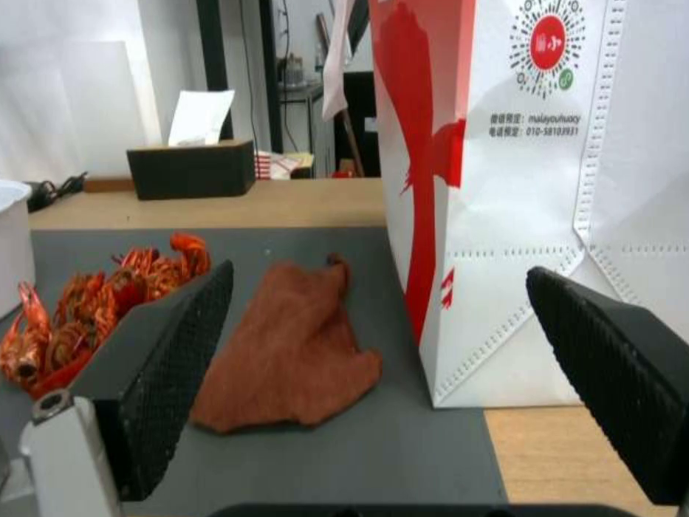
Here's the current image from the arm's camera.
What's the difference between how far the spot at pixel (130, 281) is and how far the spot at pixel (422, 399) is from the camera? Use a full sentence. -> Along the optical axis, the spot at pixel (130, 281) lies beyond the spot at pixel (422, 399) by 61 mm.
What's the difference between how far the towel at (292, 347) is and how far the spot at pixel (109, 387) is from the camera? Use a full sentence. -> Along the optical axis, the towel at (292, 347) lies beyond the spot at pixel (109, 387) by 225 mm.
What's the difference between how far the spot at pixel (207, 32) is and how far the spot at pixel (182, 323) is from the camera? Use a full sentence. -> Along the optical axis, the spot at pixel (207, 32) lies beyond the spot at pixel (182, 323) by 799 mm.
